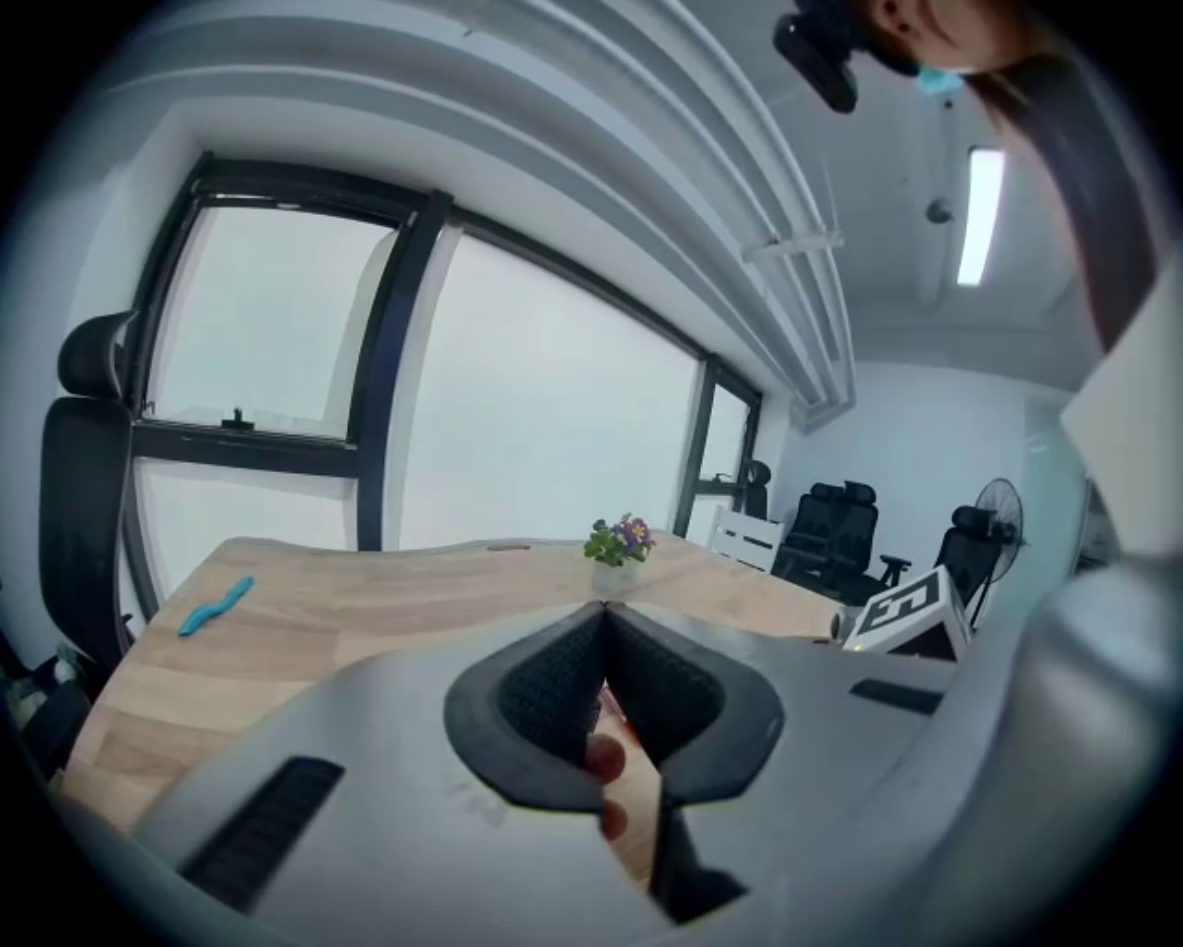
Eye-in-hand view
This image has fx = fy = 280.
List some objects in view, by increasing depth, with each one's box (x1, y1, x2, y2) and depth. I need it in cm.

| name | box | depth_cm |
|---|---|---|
| potted flower plant | [584, 514, 656, 594] | 55.8 |
| white chair | [706, 509, 784, 573] | 125.7 |
| black office chair | [741, 461, 771, 522] | 153.7 |
| black office chair | [773, 483, 843, 581] | 211.6 |

